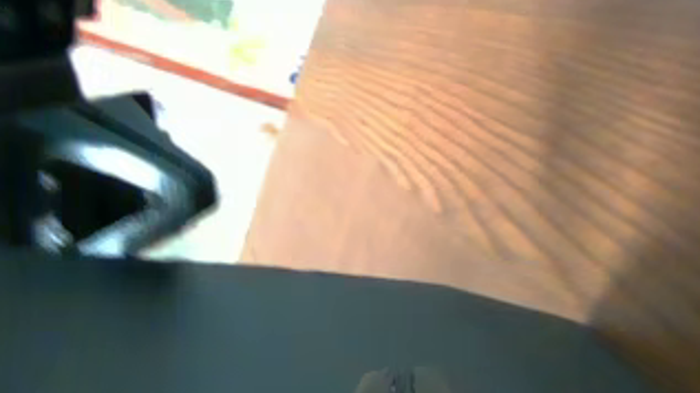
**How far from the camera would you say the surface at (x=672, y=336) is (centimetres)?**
27.6 centimetres.

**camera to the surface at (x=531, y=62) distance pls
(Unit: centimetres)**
42.0 centimetres.

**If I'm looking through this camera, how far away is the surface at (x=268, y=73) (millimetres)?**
1192 millimetres.

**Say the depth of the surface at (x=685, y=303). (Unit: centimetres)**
27.4 centimetres.

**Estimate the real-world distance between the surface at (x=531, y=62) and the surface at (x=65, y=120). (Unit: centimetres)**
26.6 centimetres.

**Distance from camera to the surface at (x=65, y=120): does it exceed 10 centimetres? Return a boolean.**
True

